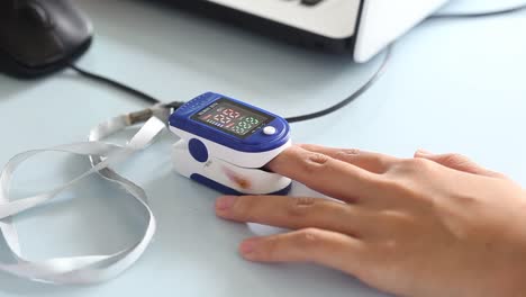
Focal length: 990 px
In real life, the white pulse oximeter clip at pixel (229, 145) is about 5.5 cm long.
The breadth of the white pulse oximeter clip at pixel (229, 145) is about 3.7 cm.
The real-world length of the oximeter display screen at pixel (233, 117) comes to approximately 3.2 cm.
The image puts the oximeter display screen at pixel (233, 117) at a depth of 40.9 cm.
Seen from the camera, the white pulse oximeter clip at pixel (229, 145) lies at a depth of 39.5 cm.
